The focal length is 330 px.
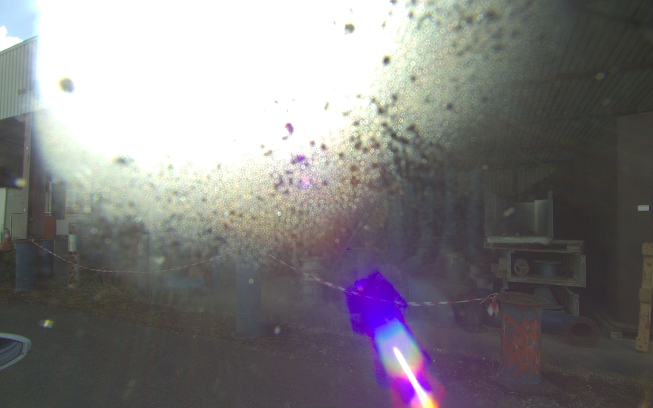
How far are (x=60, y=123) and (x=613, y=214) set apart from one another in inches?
719

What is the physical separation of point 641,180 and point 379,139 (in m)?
9.74

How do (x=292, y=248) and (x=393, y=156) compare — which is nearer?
(x=292, y=248)

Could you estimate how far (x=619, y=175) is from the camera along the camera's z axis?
4284 millimetres

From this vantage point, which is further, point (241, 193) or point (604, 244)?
point (241, 193)

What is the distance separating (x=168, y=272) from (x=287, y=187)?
50.0 ft

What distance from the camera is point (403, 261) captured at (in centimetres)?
683

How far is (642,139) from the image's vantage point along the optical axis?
4.05 m

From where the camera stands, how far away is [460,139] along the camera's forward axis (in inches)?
528

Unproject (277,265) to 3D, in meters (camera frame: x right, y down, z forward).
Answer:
(-1.23, 1.30, 8.25)

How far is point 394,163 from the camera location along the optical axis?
680 inches

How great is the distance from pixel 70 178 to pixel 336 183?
1299cm

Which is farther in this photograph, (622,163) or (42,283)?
(42,283)

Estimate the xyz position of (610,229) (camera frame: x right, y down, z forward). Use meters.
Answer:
(4.03, 0.26, 4.74)

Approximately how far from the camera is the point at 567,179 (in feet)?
25.3

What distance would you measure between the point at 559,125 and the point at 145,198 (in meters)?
14.6

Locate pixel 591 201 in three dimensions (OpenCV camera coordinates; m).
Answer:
(4.32, -0.13, 5.44)

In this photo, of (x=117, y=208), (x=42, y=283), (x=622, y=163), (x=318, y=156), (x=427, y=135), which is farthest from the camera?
(x=318, y=156)

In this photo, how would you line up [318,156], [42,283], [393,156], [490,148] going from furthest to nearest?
[318,156], [393,156], [490,148], [42,283]

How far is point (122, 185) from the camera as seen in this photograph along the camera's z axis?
11.1m

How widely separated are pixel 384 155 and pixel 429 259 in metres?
10.3

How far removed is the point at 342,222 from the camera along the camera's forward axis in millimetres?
19999

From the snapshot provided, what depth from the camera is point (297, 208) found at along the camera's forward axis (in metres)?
20.6
